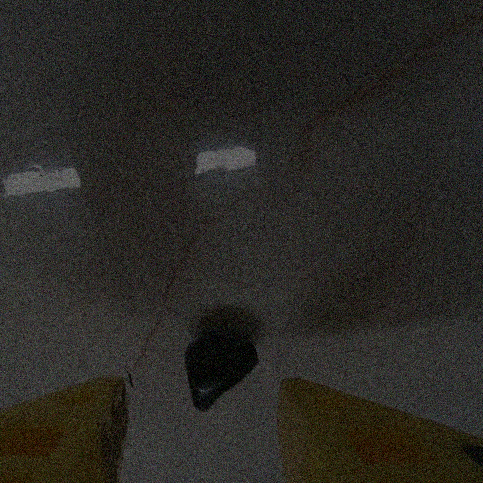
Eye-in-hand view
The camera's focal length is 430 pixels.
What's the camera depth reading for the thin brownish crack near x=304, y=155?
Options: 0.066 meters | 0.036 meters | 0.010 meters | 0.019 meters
0.066 meters
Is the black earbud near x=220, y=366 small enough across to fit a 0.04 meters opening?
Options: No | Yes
Yes
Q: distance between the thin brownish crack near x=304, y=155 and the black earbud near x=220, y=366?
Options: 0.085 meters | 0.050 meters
0.050 meters
